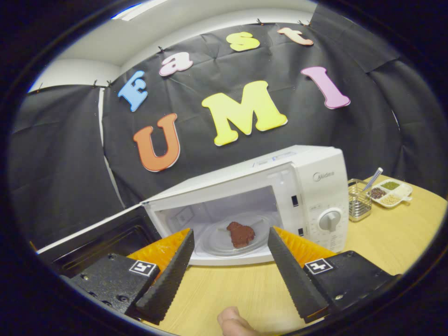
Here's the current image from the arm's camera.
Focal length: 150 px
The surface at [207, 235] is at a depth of 44.2 centimeters.
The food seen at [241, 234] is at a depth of 38.4 centimeters.
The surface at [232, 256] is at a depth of 30.7 centimeters.
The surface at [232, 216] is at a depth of 54.9 centimeters.
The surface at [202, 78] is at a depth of 67.7 centimeters.
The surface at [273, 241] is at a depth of 12.4 centimeters.
